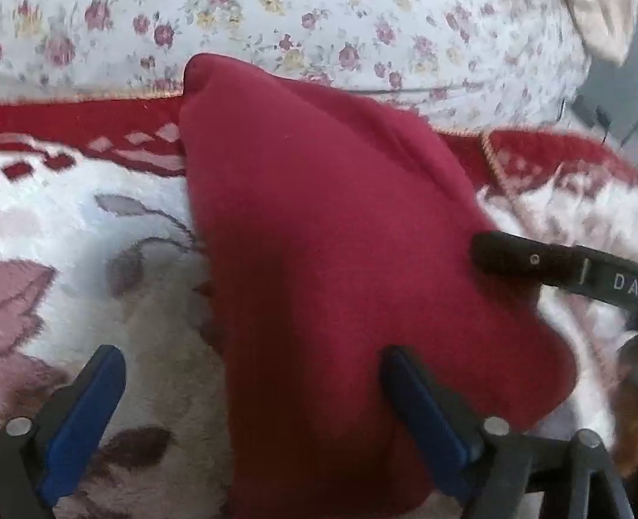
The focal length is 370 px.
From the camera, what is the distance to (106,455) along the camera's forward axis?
104 millimetres

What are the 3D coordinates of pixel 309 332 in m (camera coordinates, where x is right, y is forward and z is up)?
(-0.003, 0.110, -0.022)

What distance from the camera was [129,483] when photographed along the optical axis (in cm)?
10.1

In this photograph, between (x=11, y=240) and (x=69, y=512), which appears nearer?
(x=69, y=512)

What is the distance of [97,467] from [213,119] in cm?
17.2

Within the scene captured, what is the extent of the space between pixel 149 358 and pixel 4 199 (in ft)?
0.435

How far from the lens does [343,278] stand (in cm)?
12.2

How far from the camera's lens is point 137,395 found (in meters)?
0.124

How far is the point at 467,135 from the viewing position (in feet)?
1.555

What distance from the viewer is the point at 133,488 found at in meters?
0.101

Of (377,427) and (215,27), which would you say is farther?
(215,27)

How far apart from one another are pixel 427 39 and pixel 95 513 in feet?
1.727

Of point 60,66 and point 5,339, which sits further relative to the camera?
point 60,66

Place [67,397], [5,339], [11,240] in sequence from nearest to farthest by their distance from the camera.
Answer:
1. [67,397]
2. [5,339]
3. [11,240]

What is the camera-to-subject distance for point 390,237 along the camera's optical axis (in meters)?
0.142

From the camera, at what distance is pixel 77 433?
0.060 meters

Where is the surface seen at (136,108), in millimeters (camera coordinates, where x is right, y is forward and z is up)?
(-153, 266, 131)

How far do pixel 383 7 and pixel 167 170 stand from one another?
32.7cm

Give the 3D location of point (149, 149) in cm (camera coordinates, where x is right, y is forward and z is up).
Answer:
(-11.7, 22.7, 7.7)

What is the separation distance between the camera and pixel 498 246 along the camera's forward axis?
0.541ft

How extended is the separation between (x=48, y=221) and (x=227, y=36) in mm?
244

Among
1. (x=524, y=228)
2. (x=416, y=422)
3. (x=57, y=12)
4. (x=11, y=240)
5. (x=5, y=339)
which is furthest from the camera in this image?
(x=524, y=228)

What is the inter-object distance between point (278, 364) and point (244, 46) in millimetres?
311
